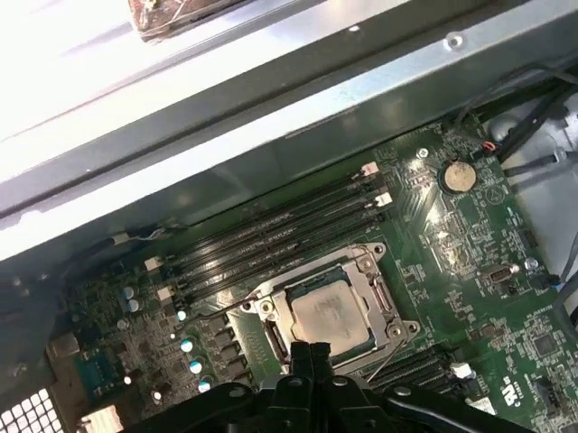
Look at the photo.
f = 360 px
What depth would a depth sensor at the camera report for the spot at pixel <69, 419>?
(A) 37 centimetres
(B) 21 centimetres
(B)
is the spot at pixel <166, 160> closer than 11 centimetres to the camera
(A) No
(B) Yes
(B)
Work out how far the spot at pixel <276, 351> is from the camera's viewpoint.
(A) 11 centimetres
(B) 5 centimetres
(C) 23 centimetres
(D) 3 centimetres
(C)
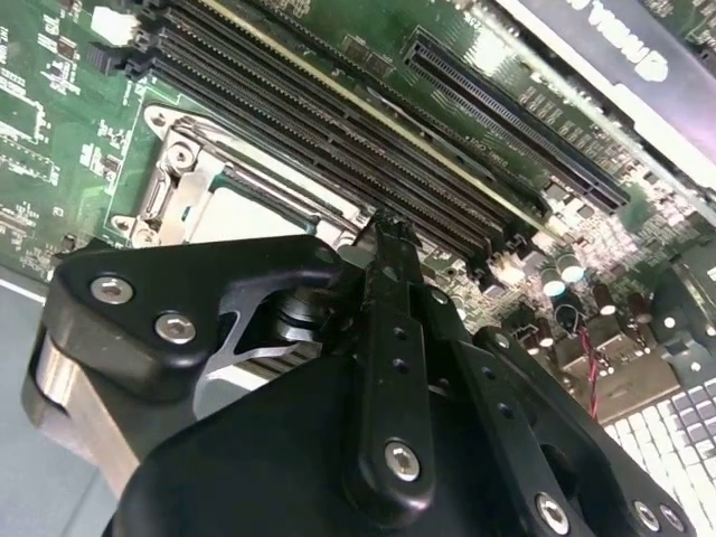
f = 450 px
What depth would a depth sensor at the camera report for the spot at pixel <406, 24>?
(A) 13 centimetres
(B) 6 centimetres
(A)
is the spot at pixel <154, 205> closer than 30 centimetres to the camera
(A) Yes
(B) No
(A)
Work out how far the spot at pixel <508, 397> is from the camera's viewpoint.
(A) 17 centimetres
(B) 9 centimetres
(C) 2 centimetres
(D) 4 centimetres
(B)
